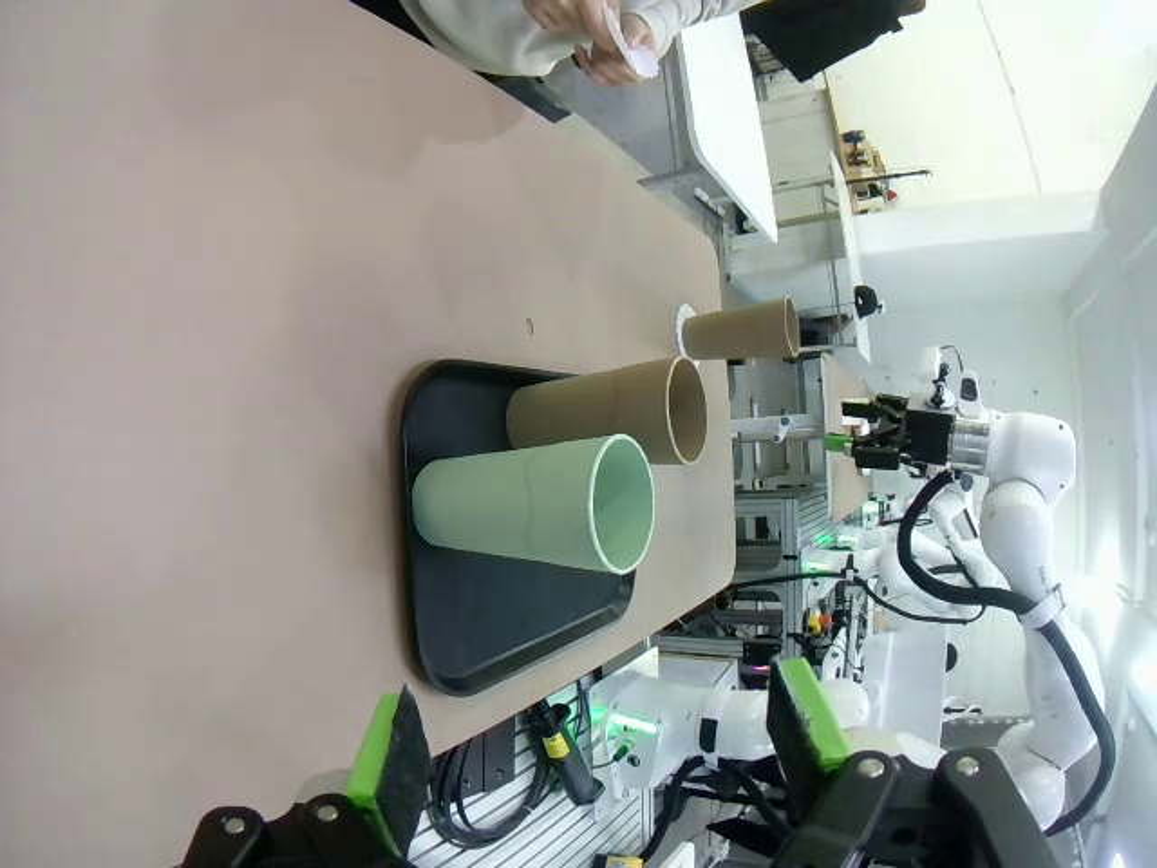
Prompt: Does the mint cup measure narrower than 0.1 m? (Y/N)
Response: Y.

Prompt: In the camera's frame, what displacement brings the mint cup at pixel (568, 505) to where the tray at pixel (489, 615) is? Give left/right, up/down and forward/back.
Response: 0.069 m left, then 0.109 m down, then 0.152 m forward.

